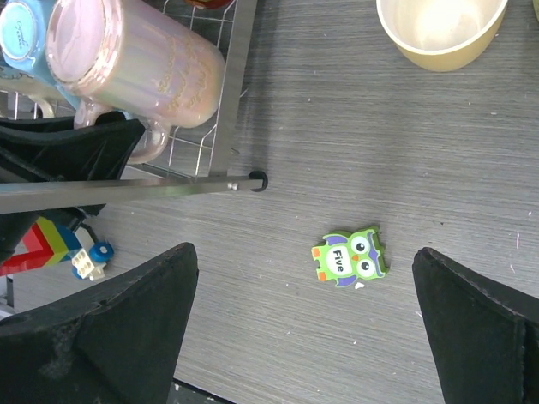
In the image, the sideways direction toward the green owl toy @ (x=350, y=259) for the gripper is right.
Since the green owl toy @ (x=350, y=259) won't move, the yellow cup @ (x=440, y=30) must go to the left in the image to meet it.
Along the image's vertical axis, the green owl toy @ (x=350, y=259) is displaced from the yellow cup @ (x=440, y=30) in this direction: down.
